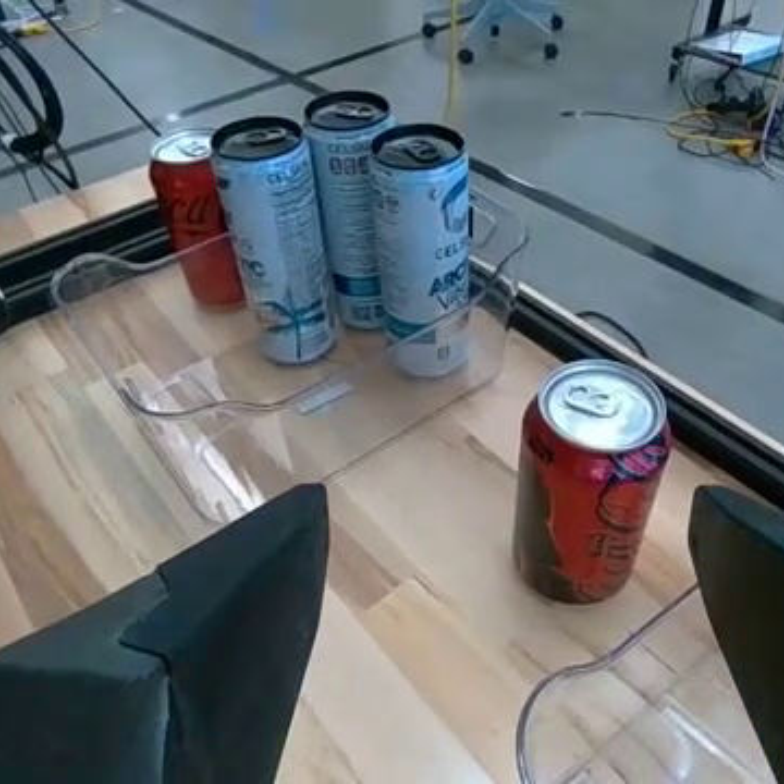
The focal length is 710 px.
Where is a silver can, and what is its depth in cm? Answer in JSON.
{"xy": [349, 116], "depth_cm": 43.0}
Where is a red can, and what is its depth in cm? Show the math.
Position in the image: (179, 170)
Edges: (175, 131), (211, 306)
Span in pixels = √((211 - 175)² + (306 - 131)²) = 179 px
Physical span ≈ 12.7 cm
Depth = focal length × physical span / span in pixels = 710 × 12.7 / 179 = 50.4 cm
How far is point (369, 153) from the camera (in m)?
0.398
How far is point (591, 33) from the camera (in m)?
3.404
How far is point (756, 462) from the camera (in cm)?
41.5
